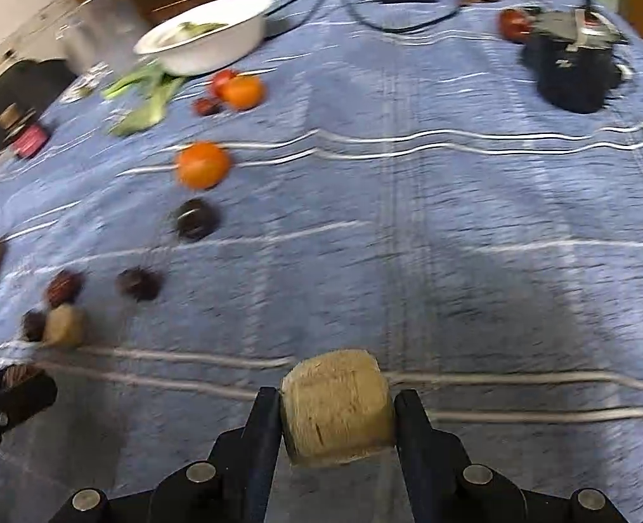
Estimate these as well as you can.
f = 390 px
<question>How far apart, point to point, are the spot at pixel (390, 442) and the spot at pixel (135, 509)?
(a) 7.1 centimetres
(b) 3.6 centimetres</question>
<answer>(a)</answer>
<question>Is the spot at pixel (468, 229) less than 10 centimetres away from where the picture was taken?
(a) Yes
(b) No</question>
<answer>(b)</answer>
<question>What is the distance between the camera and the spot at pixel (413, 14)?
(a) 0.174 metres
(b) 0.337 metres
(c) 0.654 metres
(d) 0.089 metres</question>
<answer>(b)</answer>
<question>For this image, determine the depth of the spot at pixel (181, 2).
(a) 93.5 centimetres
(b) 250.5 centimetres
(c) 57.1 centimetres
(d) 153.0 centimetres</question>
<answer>(a)</answer>
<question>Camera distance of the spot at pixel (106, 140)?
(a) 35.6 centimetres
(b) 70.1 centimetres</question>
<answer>(a)</answer>
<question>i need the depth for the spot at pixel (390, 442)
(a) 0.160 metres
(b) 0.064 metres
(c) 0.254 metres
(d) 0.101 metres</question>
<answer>(d)</answer>
